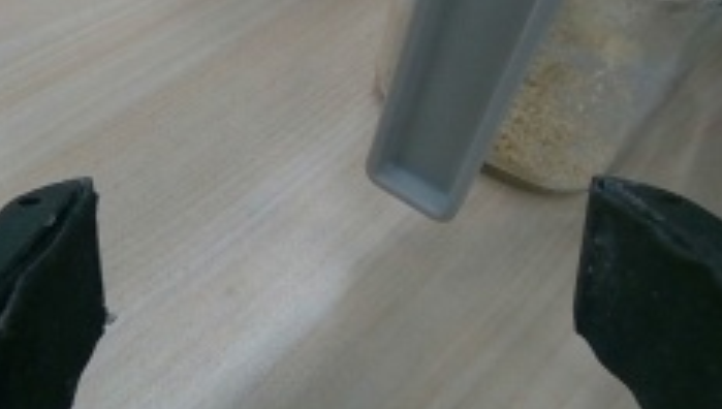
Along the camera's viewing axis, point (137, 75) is 0.18 meters out.
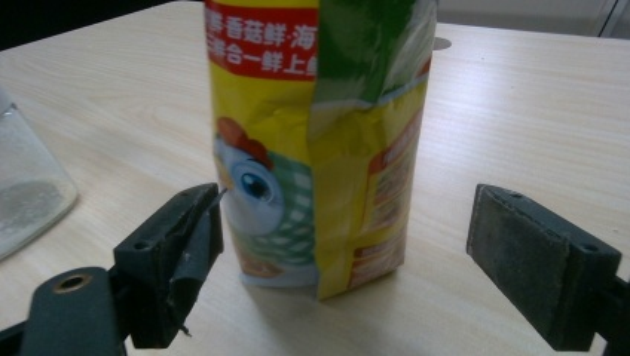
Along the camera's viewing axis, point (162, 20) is 0.52 meters out.
